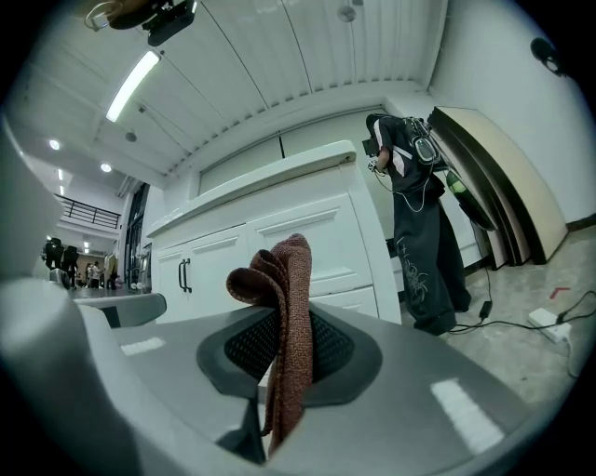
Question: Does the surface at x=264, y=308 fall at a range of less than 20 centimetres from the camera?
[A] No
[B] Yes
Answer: [B] Yes

